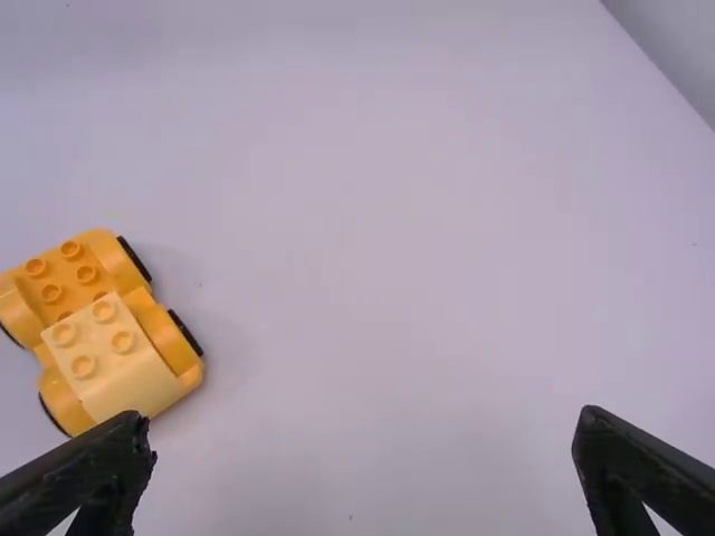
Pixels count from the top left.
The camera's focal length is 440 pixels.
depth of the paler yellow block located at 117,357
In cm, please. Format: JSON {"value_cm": 17.2}
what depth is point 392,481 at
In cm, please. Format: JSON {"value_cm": 20.1}
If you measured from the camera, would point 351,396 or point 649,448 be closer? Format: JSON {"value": "point 649,448"}
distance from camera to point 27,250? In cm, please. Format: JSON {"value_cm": 22.7}
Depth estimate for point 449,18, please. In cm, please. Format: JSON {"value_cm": 36.3}
